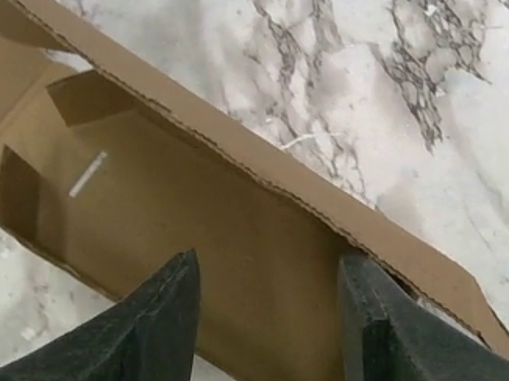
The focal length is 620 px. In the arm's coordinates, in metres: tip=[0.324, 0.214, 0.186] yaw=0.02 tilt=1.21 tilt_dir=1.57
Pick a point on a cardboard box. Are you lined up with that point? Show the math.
Cardboard box: at (103, 166)
Going straight down, the gripper lands at: (258, 335)
Error right in the picture ~ -0.083 m
Error up in the picture ~ 0.090 m
Picture right, in the arm's axes = (cos(yaw), sin(yaw)) = (cos(0.02), sin(0.02)) = (1.000, 0.020)
Picture up, in the arm's axes = (-sin(yaw), cos(yaw)) = (-0.020, 1.000)
Move = error right * picture right + error up * picture up = -0.083 * (1.000, 0.020) + 0.090 * (-0.020, 1.000) = (-0.085, 0.088) m
Goal = tip + move = (0.324, 0.214) + (-0.085, 0.088) = (0.239, 0.302) m
Distance to move = sqrt((-0.085)**2 + 0.088**2) = 0.122 m
Lined up (within 0.02 m)? 0.122 >= 0.02, so no
